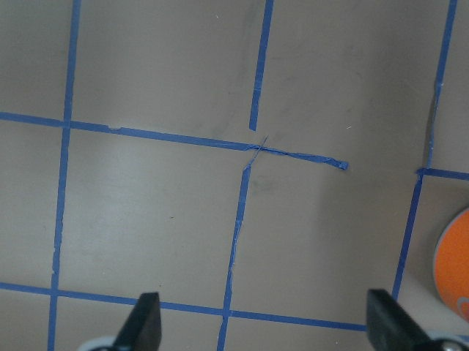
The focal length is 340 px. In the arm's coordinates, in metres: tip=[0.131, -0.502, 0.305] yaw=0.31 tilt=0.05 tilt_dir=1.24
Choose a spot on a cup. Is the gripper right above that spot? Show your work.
Cup: at (454, 265)
Where the gripper would land: (240, 203)
Error right in the picture ≈ 0.267 m
Error up in the picture ≈ -0.080 m
Picture right, in the arm's axes = (cos(yaw), sin(yaw)) = (cos(0.31), sin(0.31)) = (0.952, 0.305)
Picture up, in the arm's axes = (-sin(yaw), cos(yaw)) = (-0.305, 0.952)
Move = error right × picture right + error up × picture up = 0.267 × (0.952, 0.305) + (-0.080) × (-0.305, 0.952) = (0.279, 0.005) m
Goal = tip + move = (0.131, -0.502) + (0.279, 0.005) = (0.410, -0.497) m
Length of the move = √(0.279² + 0.005²) = 0.279 m
Lined up (within 0.02 m)? 0.279 ≥ 0.02, so no
